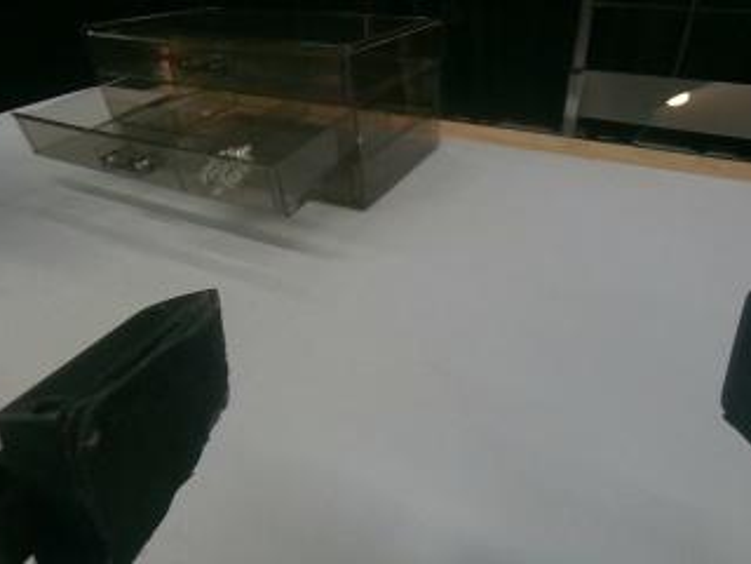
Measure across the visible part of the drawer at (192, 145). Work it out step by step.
Actual size: about 22.2 cm
Opposite edges: (21, 124), (344, 164)
Size in pixels = sqrt((344 - 21)^2 + (164 - 124)^2) = 325 px
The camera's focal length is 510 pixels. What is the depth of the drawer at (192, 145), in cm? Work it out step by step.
Distance from the camera = focal length * actual size / size in pixels = 510 * 22.2 / 325 = 34.8 cm
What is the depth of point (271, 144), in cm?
34.6
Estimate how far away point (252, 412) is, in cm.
20.9
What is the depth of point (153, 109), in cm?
38.3
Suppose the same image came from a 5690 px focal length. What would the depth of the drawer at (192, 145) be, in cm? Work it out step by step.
Distance from the camera = focal length * actual size / size in pixels = 5690 * 22.2 / 325 = 388.7 cm
